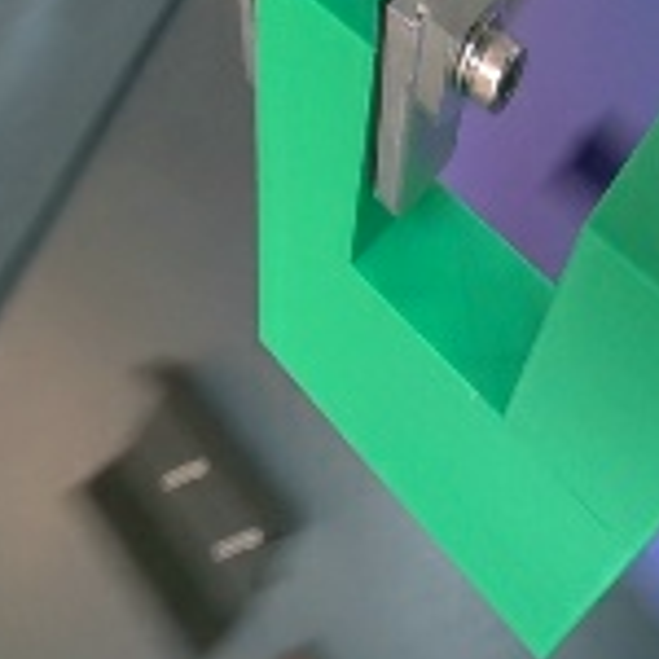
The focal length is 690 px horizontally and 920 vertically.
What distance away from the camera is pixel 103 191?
511 millimetres

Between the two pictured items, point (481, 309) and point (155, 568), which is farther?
point (155, 568)

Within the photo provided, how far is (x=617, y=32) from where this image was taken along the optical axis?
372 millimetres

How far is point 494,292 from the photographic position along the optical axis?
0.15 metres

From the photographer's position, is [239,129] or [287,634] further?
[239,129]

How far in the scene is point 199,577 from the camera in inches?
17.70

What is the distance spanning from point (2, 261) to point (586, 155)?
0.42 metres

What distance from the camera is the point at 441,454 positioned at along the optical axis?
0.518 feet

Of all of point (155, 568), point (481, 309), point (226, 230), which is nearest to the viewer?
point (481, 309)

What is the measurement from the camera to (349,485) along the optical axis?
44.4cm

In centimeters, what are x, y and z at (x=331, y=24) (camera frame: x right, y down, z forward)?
(0.0, -4.0, 11.8)

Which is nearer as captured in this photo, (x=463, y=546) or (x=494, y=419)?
(x=494, y=419)

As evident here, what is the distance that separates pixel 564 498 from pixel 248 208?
371mm

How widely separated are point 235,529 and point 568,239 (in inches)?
9.76

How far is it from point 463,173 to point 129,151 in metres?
0.26

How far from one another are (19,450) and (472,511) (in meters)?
0.44

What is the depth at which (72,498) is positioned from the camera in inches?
19.47

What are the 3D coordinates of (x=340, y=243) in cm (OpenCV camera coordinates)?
(0.2, -1.4, 14.8)

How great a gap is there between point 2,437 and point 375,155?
0.47m

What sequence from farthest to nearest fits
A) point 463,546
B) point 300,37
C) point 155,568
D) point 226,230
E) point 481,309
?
point 226,230 > point 155,568 > point 463,546 > point 481,309 > point 300,37

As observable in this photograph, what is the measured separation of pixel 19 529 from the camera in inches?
19.80

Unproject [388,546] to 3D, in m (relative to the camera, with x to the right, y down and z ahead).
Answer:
(0.036, 0.100, 0.434)

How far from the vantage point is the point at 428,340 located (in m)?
0.14
